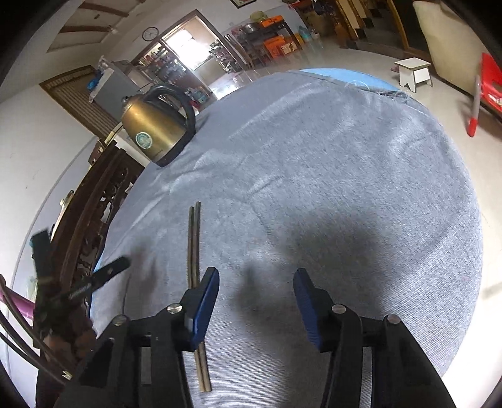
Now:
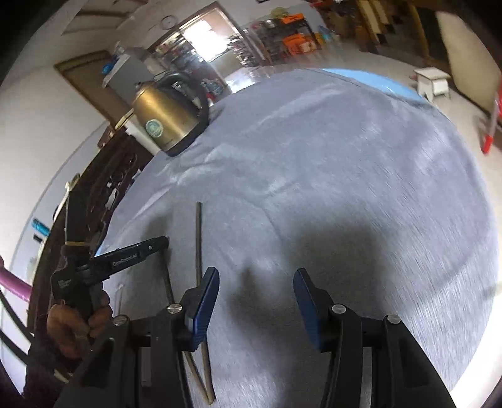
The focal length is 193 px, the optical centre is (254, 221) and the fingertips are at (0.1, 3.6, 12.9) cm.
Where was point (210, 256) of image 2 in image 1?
[205, 254]
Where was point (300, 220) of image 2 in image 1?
[285, 212]
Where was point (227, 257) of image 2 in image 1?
[221, 253]
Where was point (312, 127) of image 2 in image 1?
[291, 127]
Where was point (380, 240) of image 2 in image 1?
[359, 222]
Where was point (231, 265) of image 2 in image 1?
[225, 260]
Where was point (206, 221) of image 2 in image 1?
[199, 223]
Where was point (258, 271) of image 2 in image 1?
[252, 265]
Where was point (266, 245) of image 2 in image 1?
[256, 238]
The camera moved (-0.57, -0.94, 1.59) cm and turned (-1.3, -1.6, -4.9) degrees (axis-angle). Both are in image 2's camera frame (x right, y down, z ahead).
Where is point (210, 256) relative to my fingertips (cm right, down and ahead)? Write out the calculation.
Same point in image 1: (205, 254)
Lens distortion: small
Without the rotation = (205, 254) rotated by (1.3, 1.6, 4.9) degrees = (208, 245)
Parallax in y = 245 - 256 = -11 px
Pixels from centre = 245 - 221 = 24 px
Depth = (focal length * move down - pixels from centre * move ahead) / parallax = (193 * (-0.94) - 24 * 1.59) / (-11) = (-181.42 - 38.16) / (-11) = -219.58 / (-11) = 20.0 cm
Right of the camera = (x - centre x) * depth / focal length = (210 - 254) * 20.0 / 193 = -4.6 cm
Down from the camera = (y - centre y) * depth / focal length = (256 - 221) * 20.0 / 193 = 3.6 cm
Offset = (right, down, depth) - fingertips = (-4.6, 3.6, 20.0) - (0.1, 3.6, 12.9) = (-4.7, 0.0, 7.1) cm
Is that point where the fingertips would close? no
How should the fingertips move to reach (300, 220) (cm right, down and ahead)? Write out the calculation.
Same point in image 1: (285, 212)
Lens distortion: small
Without the rotation = (285, 212) rotated by (1.3, 1.6, 4.9) degrees = (291, 210)
Parallax in y = 210 - 220 = -10 px
Pixels from centre = 210 - 221 = -11 px
Depth = (focal length * move down - pixels from centre * move ahead) / parallax = (193 * (-0.94) - (-11) * 1.59) / (-10) = (-181.42 - (-17.49)) / (-10) = -163.93 / (-10) = 16.4 cm
Right of the camera = (x - centre x) * depth / focal length = (300 - 254) * 16.4 / 193 = 3.9 cm
Down from the camera = (y - centre y) * depth / focal length = (220 - 221) * 16.4 / 193 = -0.1 cm
Offset = (right, down, depth) - fingertips = (3.9, -0.1, 16.4) - (0.1, 3.6, 12.9) = (3.8, -3.7, 3.5) cm
Is that point where the fingertips would close? no
